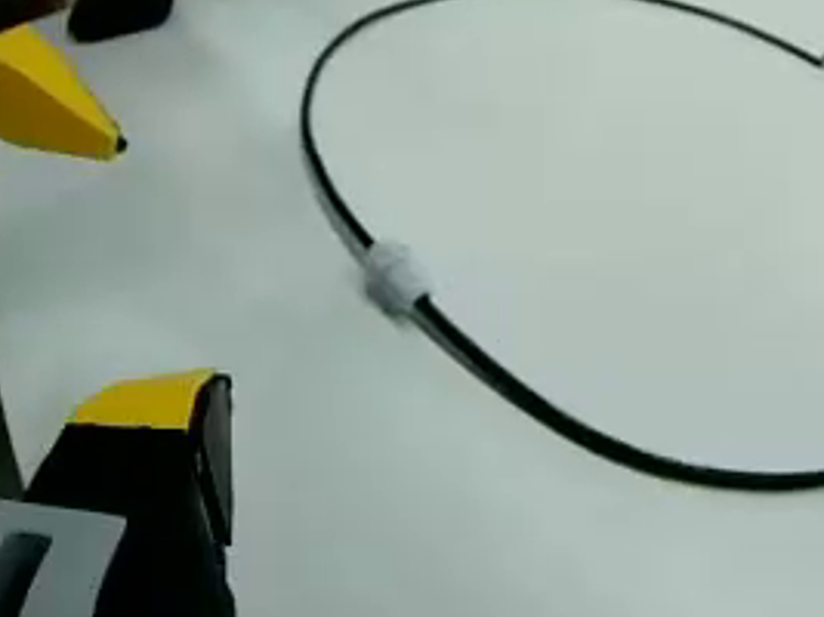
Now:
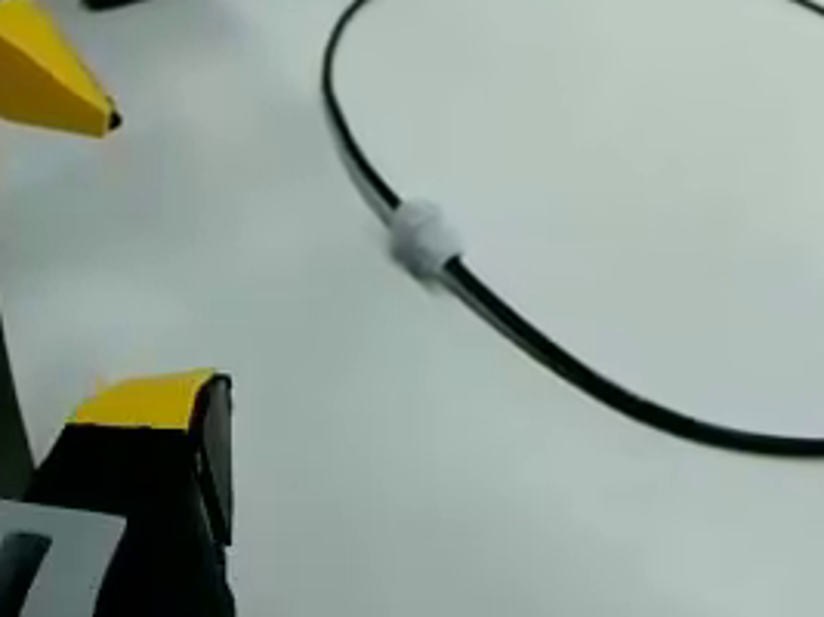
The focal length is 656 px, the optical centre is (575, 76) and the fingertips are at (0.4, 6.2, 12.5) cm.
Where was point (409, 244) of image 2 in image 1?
[381, 283]
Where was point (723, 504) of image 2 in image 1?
[696, 536]
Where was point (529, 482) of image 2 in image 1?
[500, 514]
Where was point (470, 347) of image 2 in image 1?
[440, 383]
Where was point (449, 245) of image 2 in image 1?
[418, 284]
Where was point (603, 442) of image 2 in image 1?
[574, 478]
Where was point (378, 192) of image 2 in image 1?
[351, 231]
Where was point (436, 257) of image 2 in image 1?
[407, 296]
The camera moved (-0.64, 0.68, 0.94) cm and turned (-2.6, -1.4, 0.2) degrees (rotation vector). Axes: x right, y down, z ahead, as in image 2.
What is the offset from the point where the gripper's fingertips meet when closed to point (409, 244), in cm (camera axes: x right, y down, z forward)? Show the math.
Match in image 1: (381, 283)
Lens distortion: too large to triangulate
Depth by eye ≈ 25.7 cm
Right of the camera ≈ -6.8 cm
Down from the camera ≈ 6.9 cm
From the fingertips = (right, down, depth) − fingertips = (-6.8, 6.9, 25.7) − (0.4, 6.2, 12.5) = (-7.2, 0.7, 13.2) cm
Between the fingers? no
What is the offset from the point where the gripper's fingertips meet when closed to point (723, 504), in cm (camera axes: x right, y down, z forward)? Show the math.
Match in image 1: (696, 536)
Lens distortion: too large to triangulate
Depth by eye ≈ 17.9 cm
Right of the camera ≈ 4.9 cm
Down from the camera ≈ 14.1 cm
From the fingertips = (right, down, depth) − fingertips = (4.9, 14.1, 17.9) − (0.4, 6.2, 12.5) = (4.5, 7.9, 5.4) cm
Between the fingers? no
